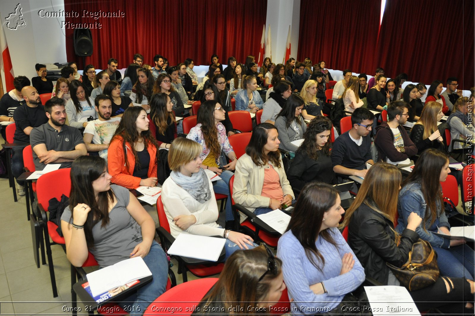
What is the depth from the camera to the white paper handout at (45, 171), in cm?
317.6
